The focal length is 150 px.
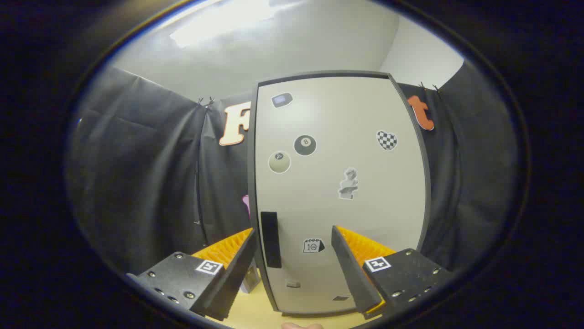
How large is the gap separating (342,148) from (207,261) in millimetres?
222

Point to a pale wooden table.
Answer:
(255, 315)

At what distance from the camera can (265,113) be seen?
249mm

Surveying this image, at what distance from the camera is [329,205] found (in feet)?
0.668

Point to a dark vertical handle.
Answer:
(271,239)

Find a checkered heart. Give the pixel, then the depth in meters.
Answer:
[387, 140], 0.202 meters

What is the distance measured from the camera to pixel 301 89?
0.805 feet

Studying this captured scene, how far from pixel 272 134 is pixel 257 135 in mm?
29

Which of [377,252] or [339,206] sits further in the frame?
[339,206]

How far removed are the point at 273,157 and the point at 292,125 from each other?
6.7cm

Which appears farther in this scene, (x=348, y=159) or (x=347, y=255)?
(x=348, y=159)

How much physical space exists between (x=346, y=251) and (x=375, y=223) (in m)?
0.113

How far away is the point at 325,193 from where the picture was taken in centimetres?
20.8

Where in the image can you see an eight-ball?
[305, 145]

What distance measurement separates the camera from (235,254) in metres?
0.093

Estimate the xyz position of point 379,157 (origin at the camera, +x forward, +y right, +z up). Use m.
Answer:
(0.201, 0.128, 0.022)

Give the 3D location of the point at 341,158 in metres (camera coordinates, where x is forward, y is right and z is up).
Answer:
(0.212, 0.067, 0.020)

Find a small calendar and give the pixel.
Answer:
(313, 246)

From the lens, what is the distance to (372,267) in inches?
2.48

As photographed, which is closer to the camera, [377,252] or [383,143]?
[377,252]

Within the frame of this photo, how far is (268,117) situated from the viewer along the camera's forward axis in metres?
0.246

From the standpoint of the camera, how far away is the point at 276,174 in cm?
22.5

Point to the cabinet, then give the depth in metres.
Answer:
(340, 192), 0.204 metres
